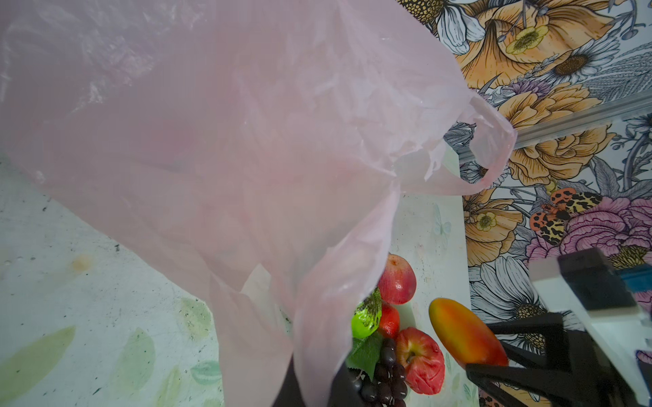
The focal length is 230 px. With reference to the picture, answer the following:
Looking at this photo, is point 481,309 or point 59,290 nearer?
point 59,290

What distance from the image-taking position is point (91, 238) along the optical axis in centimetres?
19.6

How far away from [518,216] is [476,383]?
0.68 m

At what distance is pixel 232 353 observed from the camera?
22.0 cm

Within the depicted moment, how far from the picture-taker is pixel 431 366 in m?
0.29

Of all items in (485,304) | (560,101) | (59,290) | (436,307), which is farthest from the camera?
(485,304)

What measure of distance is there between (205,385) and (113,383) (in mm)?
76

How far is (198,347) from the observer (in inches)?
9.10

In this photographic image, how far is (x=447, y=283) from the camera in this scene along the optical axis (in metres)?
0.59

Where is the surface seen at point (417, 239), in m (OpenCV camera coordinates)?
(0.235, 0.096, 0.540)

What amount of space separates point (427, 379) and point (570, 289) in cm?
19.5

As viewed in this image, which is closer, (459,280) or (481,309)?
(459,280)

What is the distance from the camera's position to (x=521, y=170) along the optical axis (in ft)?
2.38

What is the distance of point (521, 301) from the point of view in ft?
2.12

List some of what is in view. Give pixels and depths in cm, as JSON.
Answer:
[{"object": "red apple", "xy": [419, 360], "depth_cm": 29.2}]

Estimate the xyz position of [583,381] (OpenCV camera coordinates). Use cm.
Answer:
(19.7, 12.9, 17.0)

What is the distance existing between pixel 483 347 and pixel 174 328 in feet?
0.99

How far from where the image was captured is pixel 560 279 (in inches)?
6.76
